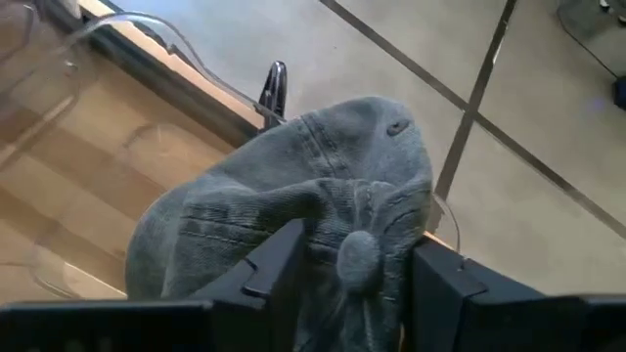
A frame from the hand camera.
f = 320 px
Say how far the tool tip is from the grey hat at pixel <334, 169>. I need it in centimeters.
2.2 centimeters
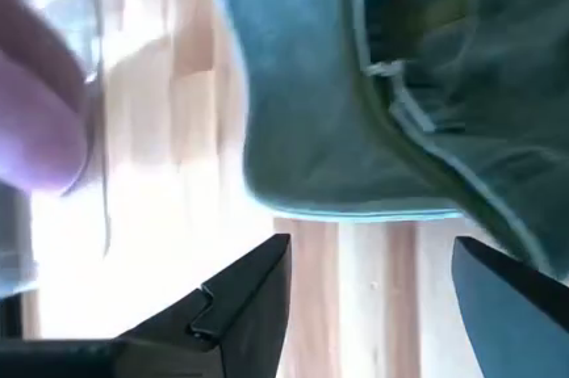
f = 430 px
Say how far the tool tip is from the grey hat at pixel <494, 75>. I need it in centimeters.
9.5 centimeters
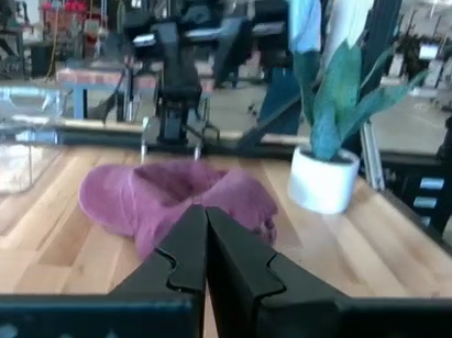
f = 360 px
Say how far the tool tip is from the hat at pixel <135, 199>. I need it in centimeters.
30.3 centimeters
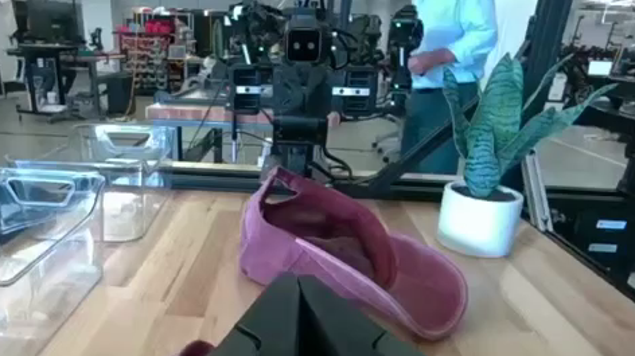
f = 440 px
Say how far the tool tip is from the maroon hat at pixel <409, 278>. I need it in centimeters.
37.6 centimeters
